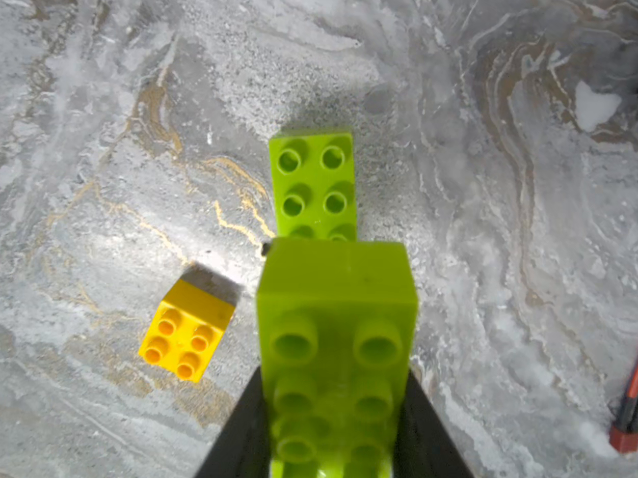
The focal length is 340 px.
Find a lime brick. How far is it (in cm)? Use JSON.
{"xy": [336, 315], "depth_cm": 6.9}
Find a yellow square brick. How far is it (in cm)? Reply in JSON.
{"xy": [185, 333], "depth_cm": 16.0}
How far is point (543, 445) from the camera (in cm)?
20.3
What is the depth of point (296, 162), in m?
0.131
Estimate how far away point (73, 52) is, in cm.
14.8
